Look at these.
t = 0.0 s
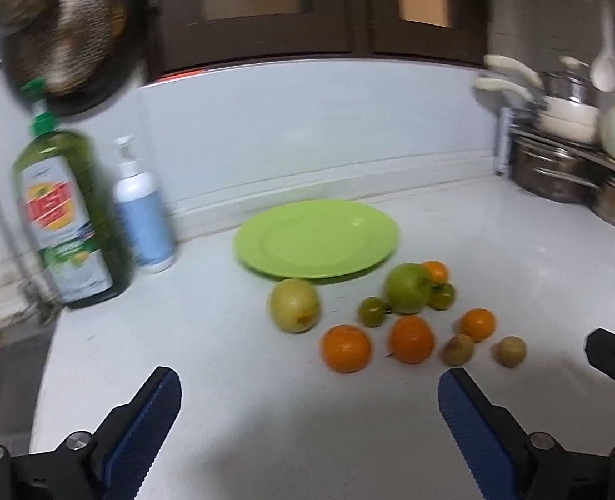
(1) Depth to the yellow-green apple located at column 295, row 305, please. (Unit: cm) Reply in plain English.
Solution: The yellow-green apple located at column 295, row 305 appears at a camera distance of 29.7cm.
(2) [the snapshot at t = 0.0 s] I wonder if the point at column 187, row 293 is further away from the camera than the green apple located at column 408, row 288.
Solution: yes
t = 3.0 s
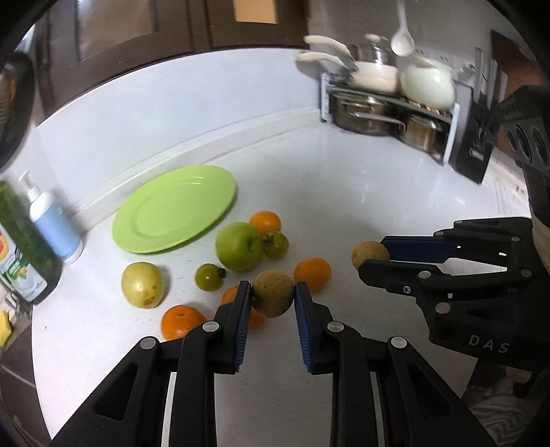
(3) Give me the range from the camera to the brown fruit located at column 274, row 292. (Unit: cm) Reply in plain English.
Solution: The camera sees the brown fruit located at column 274, row 292 at a depth of 11.0cm.
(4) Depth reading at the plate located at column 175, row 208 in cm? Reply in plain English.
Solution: Along the camera's viewing axis, the plate located at column 175, row 208 is 31.1cm out.
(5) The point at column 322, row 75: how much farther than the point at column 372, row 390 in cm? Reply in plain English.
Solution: The additional distance from the camera to the point at column 322, row 75, beyond the point at column 372, row 390, is 43.2cm.
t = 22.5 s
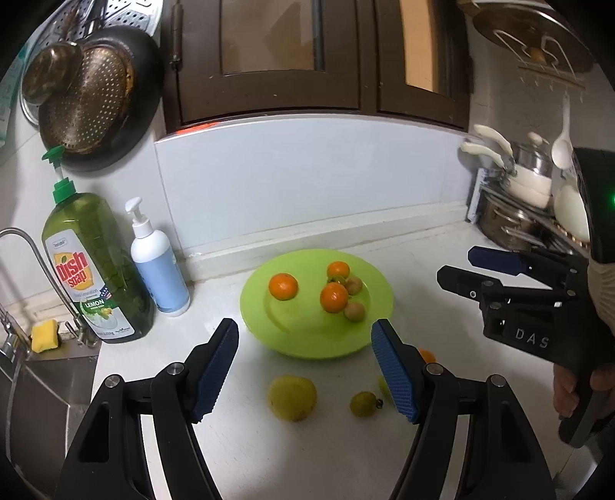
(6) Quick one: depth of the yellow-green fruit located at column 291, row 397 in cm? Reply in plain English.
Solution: From the look of it, the yellow-green fruit located at column 291, row 397 is 18.7cm from the camera.
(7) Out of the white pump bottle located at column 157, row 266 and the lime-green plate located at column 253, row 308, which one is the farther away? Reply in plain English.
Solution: Looking at the white pump bottle located at column 157, row 266 and the lime-green plate located at column 253, row 308, the one further back is the lime-green plate.
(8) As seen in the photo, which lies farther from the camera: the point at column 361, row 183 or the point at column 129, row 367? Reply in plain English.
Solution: Comparing the point at column 129, row 367 and the point at column 361, row 183, the more distant object is the point at column 361, row 183.
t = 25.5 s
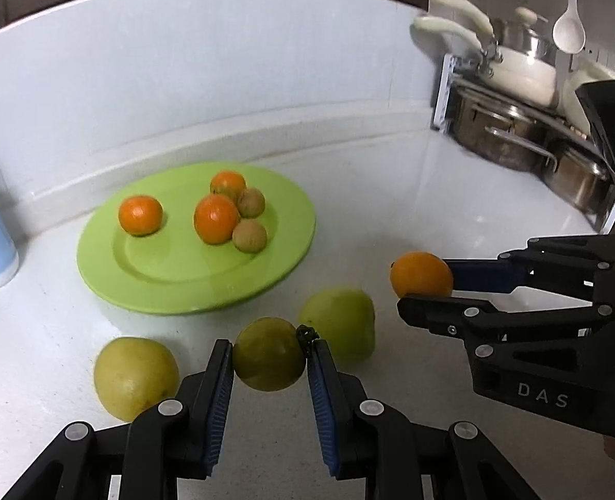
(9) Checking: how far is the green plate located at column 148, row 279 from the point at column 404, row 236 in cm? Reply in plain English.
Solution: The distance from the green plate located at column 148, row 279 to the point at column 404, row 236 is 23.1cm.
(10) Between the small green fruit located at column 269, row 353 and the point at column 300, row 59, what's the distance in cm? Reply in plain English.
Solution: The distance of the small green fruit located at column 269, row 353 from the point at column 300, row 59 is about 39.7cm.
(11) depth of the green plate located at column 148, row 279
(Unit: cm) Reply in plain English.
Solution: From where the picture was taken, the green plate located at column 148, row 279 is about 22.1cm away.
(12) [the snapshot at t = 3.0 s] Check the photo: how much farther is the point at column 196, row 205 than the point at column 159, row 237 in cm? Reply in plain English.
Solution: The depth gap between the point at column 159, row 237 and the farther point at column 196, row 205 is 4.8cm.
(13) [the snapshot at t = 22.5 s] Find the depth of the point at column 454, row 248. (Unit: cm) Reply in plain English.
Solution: The point at column 454, row 248 sits 45.6cm from the camera.
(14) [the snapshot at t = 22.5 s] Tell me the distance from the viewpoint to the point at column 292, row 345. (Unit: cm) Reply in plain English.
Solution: Looking through the camera, the point at column 292, row 345 is about 26.8cm away.
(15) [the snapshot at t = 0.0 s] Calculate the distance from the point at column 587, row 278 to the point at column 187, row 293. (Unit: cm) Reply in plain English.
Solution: From the point at column 587, row 278 to the point at column 187, row 293 it is 52.5cm.
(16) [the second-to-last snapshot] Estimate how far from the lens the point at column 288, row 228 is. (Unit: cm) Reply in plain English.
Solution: The estimated depth of the point at column 288, row 228 from the camera is 41.4cm.
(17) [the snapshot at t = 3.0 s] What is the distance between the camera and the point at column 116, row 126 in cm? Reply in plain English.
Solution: The image puts the point at column 116, row 126 at a depth of 27.2cm.
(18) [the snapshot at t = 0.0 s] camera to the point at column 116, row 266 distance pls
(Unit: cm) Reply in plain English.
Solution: The distance between the camera and the point at column 116, row 266 comes out to 38.4cm.
